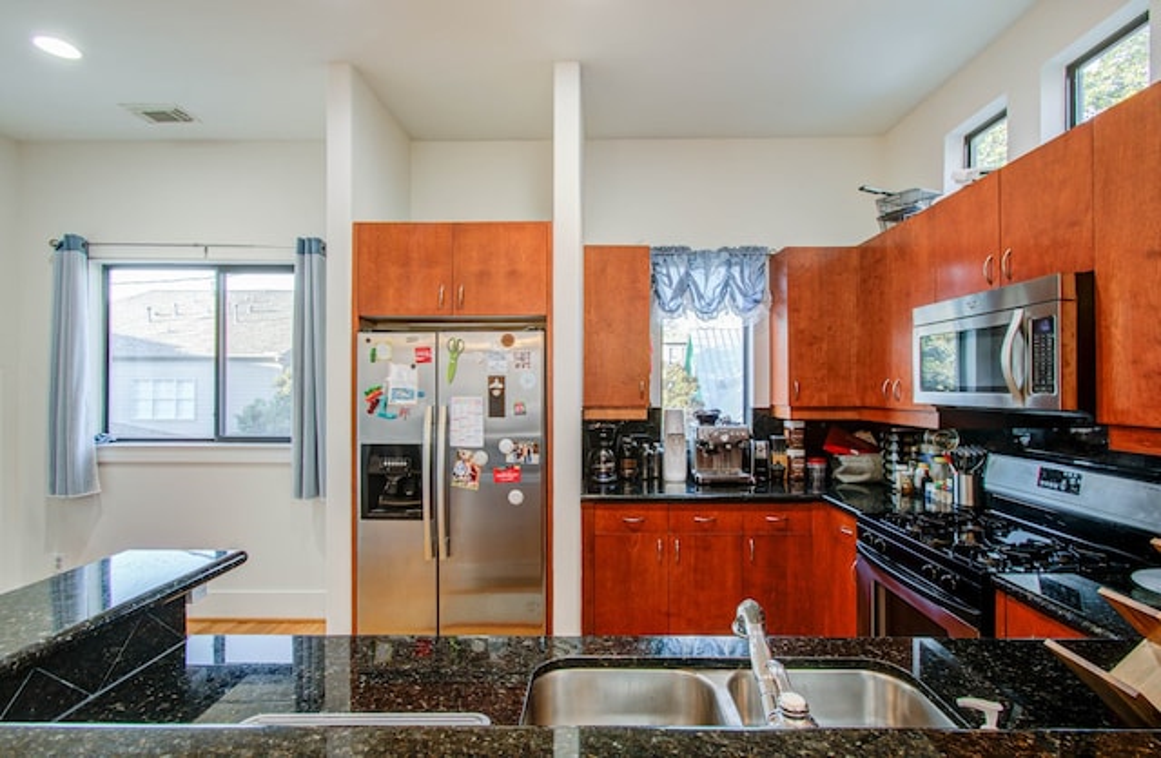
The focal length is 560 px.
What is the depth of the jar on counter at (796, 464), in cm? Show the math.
Edge pixels: (794, 448), (795, 483)
True size ≈ 20.2 cm
Apparent size = sqrt((795 - 794)^2 + (483 - 448)^2) = 35 px
Depth = focal length * true size / apparent size = 560 * 20.2 / 35 = 323.2 cm
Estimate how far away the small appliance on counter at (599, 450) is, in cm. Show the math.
Edge pixels: (600, 422), (601, 485)
True size ≈ 37.0 cm
Apparent size = sqrt((601 - 600)^2 + (485 - 422)^2) = 63 px
Depth = focal length * true size / apparent size = 560 * 37.0 / 63 = 328.9 cm
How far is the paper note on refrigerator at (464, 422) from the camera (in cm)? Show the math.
Edge pixels: (466, 396), (466, 448)
True size ≈ 25.2 cm
Apparent size = 448 - 396 = 52 px
Depth = focal length * true size / apparent size = 560 * 25.2 / 52 = 271.4 cm
